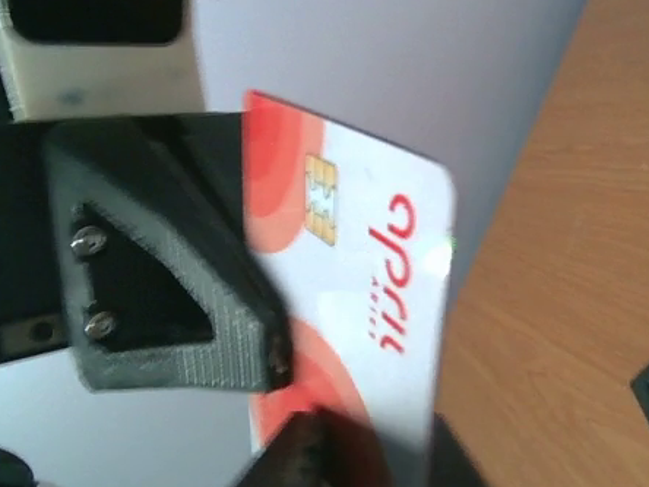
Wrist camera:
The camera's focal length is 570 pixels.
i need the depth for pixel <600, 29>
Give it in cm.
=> I'd say 54.8 centimetres.
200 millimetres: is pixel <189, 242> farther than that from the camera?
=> no
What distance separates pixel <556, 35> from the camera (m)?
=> 0.673 metres or so.
